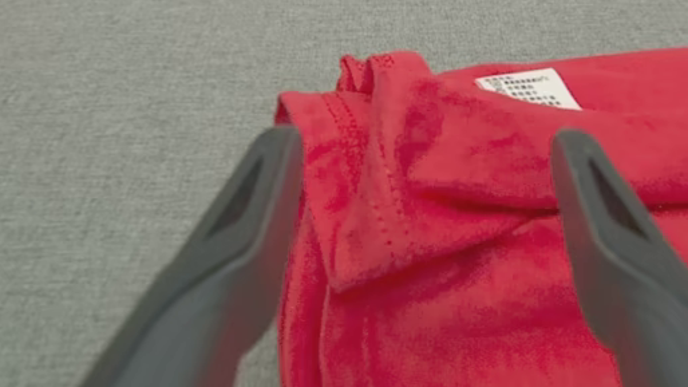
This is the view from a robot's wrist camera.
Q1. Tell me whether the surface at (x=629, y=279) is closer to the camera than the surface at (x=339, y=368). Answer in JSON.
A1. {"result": true}

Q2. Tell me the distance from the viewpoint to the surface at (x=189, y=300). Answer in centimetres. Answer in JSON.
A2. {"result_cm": 8}

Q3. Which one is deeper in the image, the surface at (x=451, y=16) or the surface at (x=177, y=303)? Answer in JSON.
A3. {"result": "surface at (x=451, y=16)"}

